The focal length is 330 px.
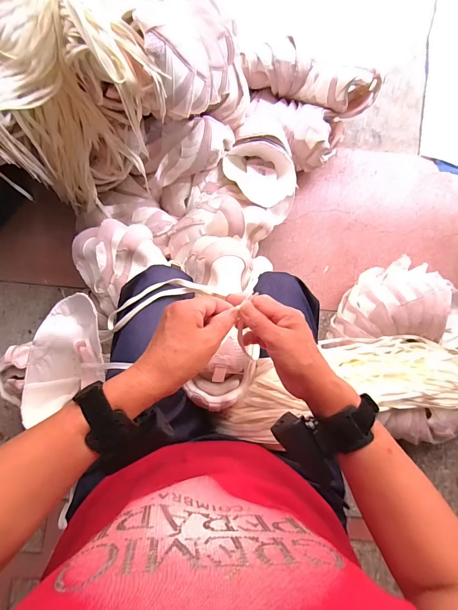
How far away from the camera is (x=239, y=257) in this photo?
1.577ft

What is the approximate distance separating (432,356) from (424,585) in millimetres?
621

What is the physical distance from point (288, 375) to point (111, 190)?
0.686 m

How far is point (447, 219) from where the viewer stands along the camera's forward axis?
990 mm

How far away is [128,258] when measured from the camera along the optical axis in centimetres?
65.1

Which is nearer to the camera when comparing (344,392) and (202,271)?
(344,392)

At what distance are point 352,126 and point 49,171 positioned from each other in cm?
87.7

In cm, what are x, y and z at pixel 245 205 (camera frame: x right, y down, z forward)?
(3.7, -23.1, 76.5)

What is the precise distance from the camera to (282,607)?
0.501ft

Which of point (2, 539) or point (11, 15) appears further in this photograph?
point (11, 15)

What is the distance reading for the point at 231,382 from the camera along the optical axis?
1.565 ft

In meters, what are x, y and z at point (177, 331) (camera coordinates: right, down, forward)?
(-0.046, 0.024, 0.293)

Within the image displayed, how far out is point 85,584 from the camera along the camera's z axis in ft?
0.522

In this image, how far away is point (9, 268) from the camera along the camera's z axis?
89.2 cm

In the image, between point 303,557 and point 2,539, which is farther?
point 2,539

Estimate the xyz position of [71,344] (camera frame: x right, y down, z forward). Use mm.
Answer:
(-264, 66, 550)

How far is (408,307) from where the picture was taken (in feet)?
2.503

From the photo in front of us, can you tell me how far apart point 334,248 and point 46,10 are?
79.1 cm

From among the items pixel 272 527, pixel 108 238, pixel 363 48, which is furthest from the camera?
pixel 363 48

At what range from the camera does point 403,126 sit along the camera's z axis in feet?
3.377

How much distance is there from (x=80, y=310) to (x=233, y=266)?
0.267 meters

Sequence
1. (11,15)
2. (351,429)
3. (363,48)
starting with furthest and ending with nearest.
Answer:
(363,48) → (11,15) → (351,429)

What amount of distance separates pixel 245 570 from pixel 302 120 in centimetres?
95.5
